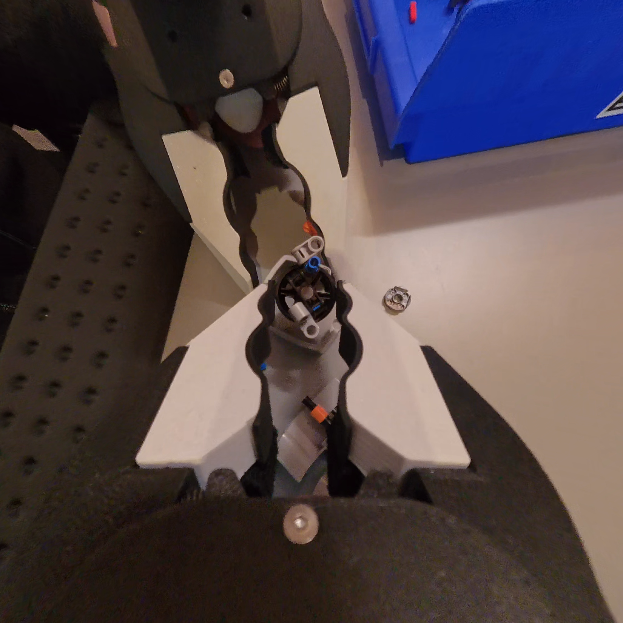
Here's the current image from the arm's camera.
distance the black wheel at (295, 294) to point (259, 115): 9.6 centimeters
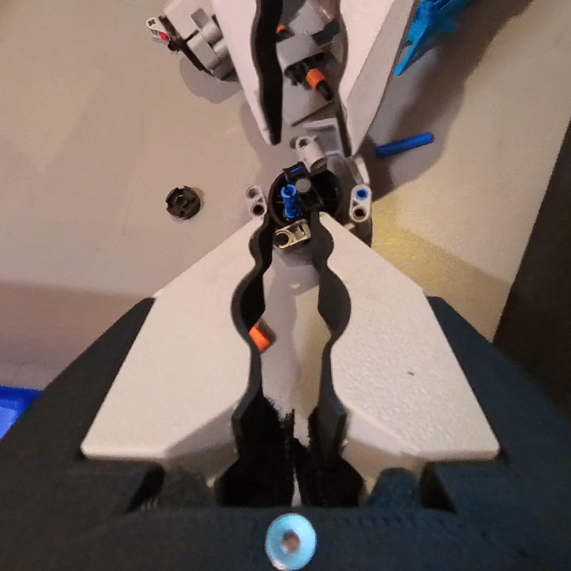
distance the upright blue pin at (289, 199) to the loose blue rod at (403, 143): 6.7 centimeters
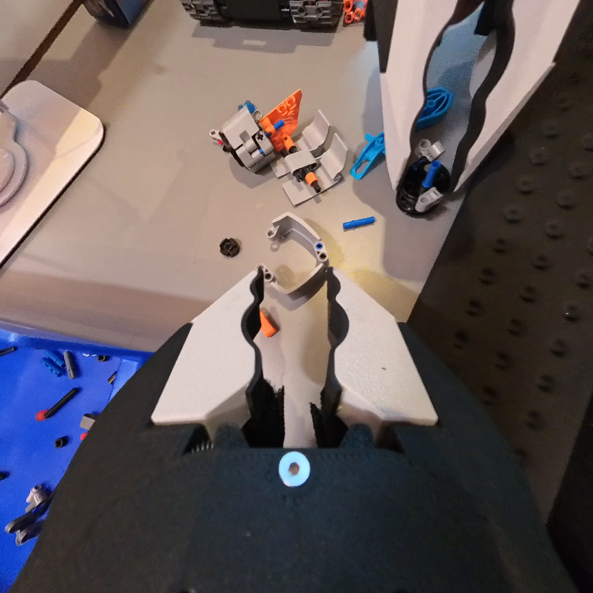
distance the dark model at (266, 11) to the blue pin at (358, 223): 23.0 centimeters
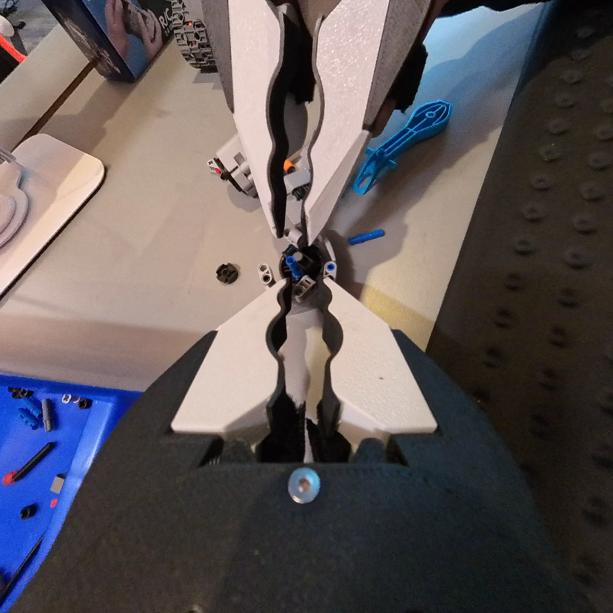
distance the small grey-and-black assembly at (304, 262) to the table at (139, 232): 17.3 centimeters
